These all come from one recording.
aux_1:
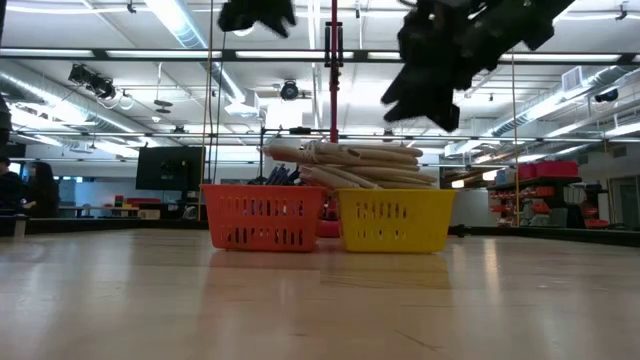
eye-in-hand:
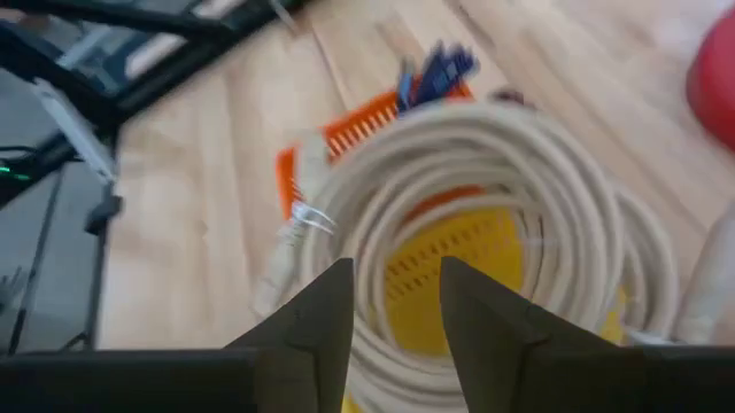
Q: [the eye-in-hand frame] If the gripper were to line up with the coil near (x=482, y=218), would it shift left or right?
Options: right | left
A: right
